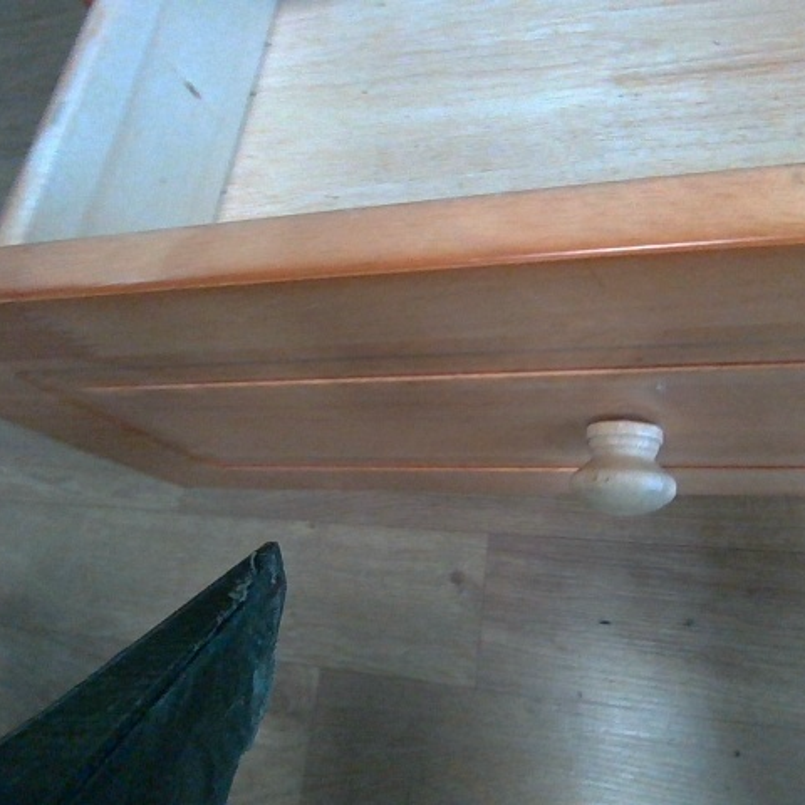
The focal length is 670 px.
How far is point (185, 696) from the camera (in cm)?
7.7
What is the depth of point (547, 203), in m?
0.100
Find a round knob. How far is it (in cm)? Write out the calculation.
Pixel: (623, 482)
Edges: (623, 421), (623, 515)
Size in the image = 515 - 421 = 94 px
True size ≈ 2.1 cm
Distance from the camera = focal length * true size / size in the image = 670 * 2.1 / 94 = 15.0 cm
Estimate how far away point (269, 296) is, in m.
0.116
